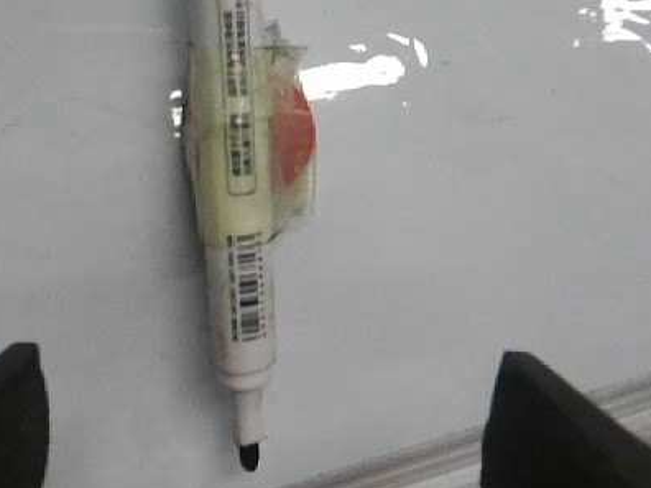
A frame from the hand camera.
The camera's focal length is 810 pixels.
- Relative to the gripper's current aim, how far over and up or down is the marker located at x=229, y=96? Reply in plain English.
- Shift 0.3 inches to the left and 1.1 inches up.
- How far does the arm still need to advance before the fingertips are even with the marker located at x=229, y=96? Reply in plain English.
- 2.5 inches from the fingertips.
